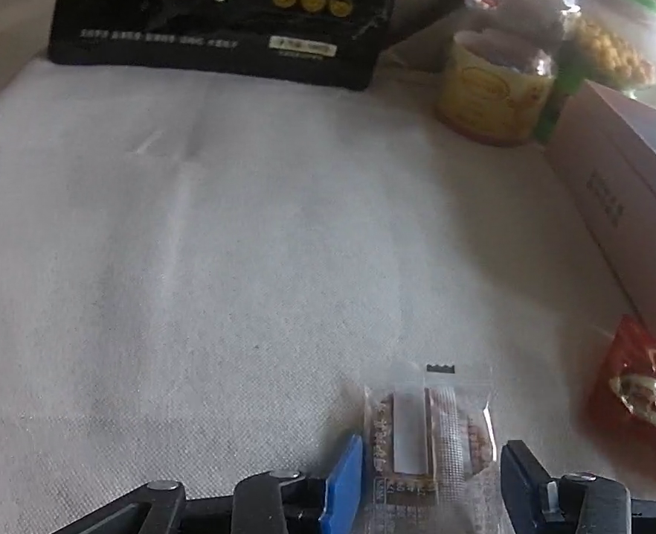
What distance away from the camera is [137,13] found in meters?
0.330

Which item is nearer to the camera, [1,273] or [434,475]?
[434,475]

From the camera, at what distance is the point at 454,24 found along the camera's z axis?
0.410m

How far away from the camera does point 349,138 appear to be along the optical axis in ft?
1.086

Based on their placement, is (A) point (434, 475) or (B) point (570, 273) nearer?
(A) point (434, 475)

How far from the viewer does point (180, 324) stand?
0.191 meters

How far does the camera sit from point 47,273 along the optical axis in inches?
7.63

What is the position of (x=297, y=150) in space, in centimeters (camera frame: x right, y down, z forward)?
(-1.8, -6.4, 30.4)

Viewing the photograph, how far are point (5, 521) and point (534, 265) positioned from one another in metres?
0.255

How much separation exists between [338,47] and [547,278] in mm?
220

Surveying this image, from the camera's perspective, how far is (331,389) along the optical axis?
0.599 feet

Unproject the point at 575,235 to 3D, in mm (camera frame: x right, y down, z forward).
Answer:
(145, -20, 306)

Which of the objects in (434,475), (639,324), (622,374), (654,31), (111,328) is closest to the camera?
(434,475)

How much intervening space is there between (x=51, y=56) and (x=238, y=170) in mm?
186

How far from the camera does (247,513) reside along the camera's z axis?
0.086m

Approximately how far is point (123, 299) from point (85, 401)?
0.045 metres

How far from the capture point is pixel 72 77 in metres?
0.325

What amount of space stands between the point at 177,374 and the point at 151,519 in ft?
0.306

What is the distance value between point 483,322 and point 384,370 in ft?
0.190

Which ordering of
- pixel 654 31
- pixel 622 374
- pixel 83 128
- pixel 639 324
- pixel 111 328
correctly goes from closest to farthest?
pixel 111 328 < pixel 622 374 < pixel 639 324 < pixel 83 128 < pixel 654 31

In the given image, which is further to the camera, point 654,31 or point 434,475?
point 654,31

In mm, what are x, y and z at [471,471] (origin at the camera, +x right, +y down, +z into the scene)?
(39, 57, 144)

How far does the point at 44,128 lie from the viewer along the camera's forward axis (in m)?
0.272
